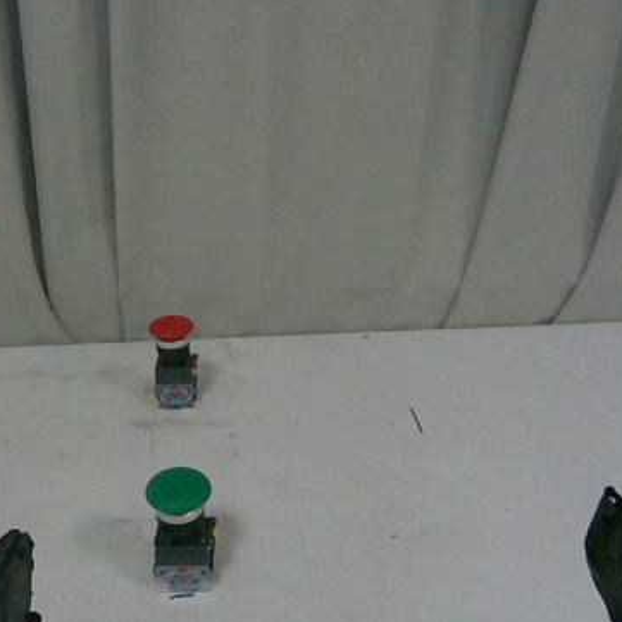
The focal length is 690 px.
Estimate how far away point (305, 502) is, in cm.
49.4
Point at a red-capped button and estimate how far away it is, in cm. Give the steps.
Position in the image: (169, 328)
Endpoints: (149, 329), (193, 329)
Span in the image = 193 - 149 = 44 px
Actual span: about 3.7 cm
Distance = focal length * actual span / span in the image = 690 * 3.7 / 44 = 58.0 cm
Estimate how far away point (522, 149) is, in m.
0.59
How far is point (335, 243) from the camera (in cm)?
64.5
